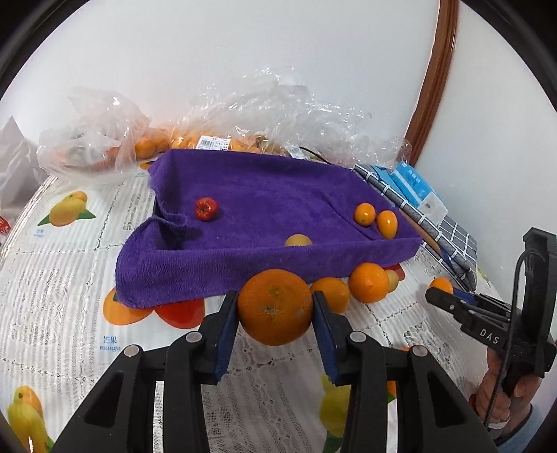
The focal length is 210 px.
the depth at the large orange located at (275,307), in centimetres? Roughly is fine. ~10 centimetres
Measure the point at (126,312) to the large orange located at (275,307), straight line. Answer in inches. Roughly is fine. ~4 inches
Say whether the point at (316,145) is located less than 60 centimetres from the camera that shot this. Yes
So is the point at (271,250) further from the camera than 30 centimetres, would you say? No
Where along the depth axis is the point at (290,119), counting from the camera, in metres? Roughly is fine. ~0.40 metres
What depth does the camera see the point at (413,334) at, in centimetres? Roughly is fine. ~17 centimetres
